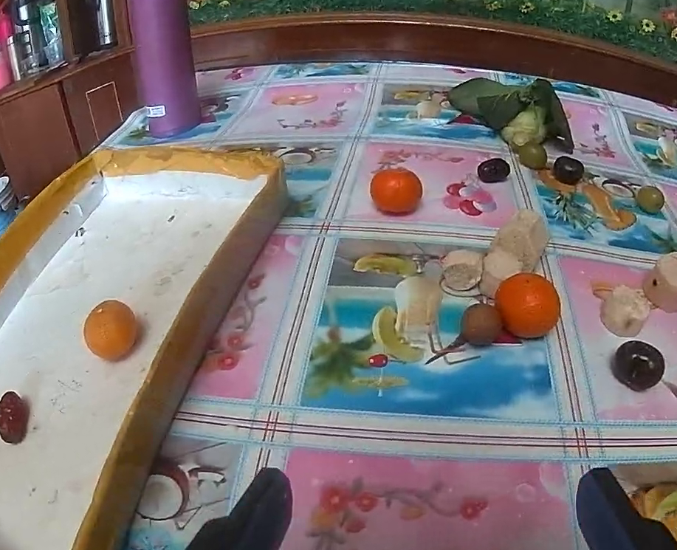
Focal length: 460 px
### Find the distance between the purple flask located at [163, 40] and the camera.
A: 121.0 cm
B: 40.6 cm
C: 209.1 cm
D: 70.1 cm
B

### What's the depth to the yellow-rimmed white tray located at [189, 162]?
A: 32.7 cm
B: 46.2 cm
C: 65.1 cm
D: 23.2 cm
A

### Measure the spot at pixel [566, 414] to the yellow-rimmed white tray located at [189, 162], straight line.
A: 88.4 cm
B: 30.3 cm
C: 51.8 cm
B

